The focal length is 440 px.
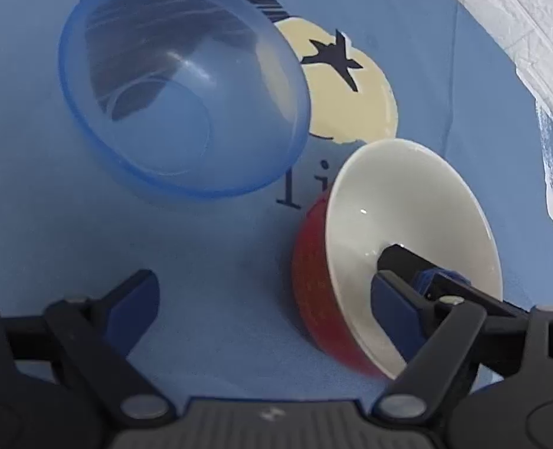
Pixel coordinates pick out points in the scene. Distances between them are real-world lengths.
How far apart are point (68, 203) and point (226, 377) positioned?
9.3 cm

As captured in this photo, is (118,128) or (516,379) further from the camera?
(118,128)

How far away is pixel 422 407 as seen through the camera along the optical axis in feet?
0.204

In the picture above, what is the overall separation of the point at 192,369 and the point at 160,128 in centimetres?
10.5

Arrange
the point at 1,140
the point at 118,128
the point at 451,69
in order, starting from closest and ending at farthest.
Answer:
the point at 1,140
the point at 118,128
the point at 451,69

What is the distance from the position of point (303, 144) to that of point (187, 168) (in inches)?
2.13

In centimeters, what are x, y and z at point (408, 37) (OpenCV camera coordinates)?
(11.2, -15.6, 33.7)

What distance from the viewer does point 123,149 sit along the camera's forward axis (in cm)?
17.7

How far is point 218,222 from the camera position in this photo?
19.2 centimetres

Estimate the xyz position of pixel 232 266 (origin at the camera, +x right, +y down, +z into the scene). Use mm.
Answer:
(-19, 18, 189)

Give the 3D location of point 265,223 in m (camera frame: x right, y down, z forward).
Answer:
(-0.005, 0.000, 0.205)

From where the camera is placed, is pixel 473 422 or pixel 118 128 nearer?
pixel 473 422

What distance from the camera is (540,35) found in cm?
42.8

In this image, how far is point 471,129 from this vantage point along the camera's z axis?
13.45 inches

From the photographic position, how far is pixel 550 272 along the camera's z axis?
1.138 feet

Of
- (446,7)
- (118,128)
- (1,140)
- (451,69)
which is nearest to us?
(1,140)

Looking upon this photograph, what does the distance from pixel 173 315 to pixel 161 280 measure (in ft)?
0.048

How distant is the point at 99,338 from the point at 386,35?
0.317 meters

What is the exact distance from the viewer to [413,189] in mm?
200

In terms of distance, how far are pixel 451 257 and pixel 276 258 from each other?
0.085 meters

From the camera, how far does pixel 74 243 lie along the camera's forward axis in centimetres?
15.6

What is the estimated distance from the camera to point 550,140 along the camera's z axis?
45.4 cm

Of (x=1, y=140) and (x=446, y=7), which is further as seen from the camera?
(x=446, y=7)
